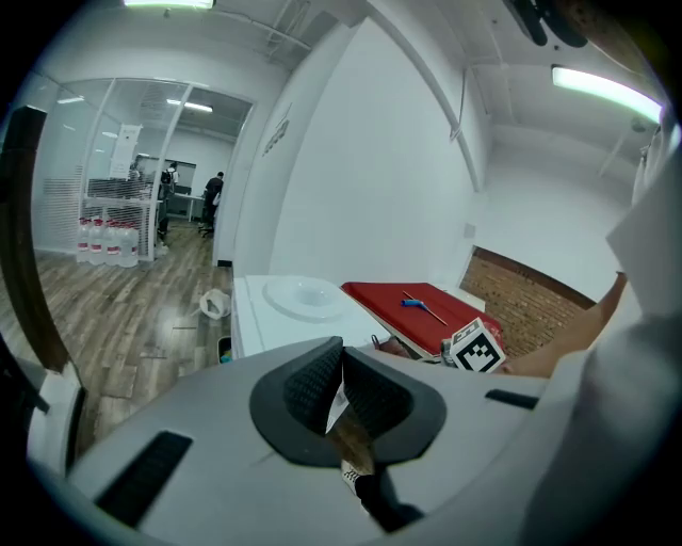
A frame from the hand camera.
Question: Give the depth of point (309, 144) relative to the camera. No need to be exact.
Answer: 46 cm.

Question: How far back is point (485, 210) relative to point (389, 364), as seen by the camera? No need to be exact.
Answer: 167 cm.

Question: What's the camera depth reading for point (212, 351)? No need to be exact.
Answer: 88 cm.

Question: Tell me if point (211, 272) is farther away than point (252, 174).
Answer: Yep.

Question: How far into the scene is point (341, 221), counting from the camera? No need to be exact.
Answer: 67 cm.

